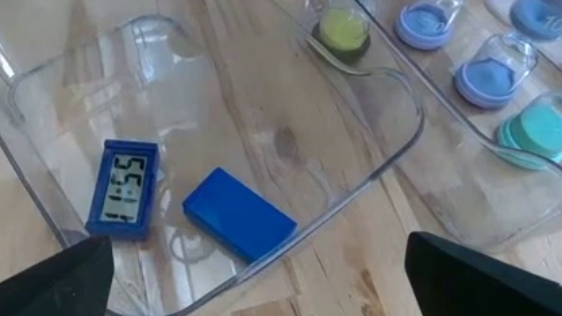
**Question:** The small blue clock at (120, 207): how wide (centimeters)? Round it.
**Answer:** 3 centimeters

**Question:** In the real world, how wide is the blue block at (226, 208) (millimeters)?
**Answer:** 36 millimeters

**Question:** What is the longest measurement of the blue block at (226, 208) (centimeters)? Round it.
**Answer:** 6 centimeters

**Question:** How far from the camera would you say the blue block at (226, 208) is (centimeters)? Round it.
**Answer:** 26 centimeters

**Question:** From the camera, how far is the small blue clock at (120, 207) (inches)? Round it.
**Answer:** 10 inches

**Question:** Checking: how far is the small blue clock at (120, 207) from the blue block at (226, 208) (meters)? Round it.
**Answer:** 0.06 meters

